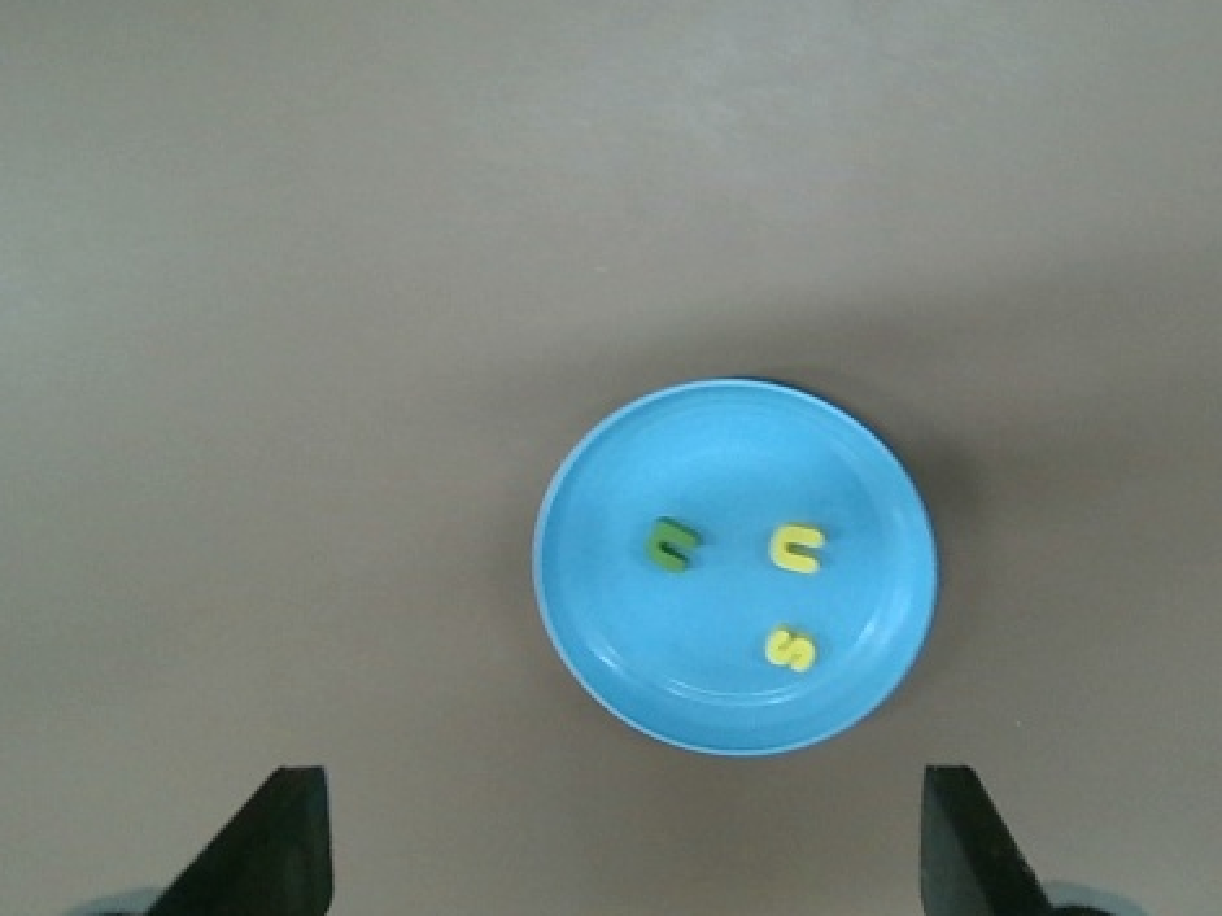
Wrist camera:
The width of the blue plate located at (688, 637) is 20 cm.
